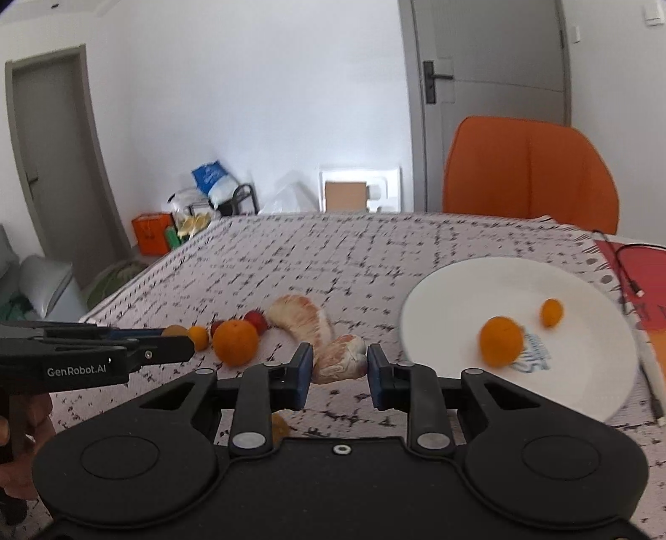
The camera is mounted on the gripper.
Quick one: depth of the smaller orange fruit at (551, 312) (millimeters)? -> 233 millimetres
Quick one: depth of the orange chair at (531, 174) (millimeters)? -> 635 millimetres
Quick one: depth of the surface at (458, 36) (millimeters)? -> 1153 millimetres
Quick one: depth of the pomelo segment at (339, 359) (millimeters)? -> 125 millimetres
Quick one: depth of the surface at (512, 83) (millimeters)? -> 1189 millimetres
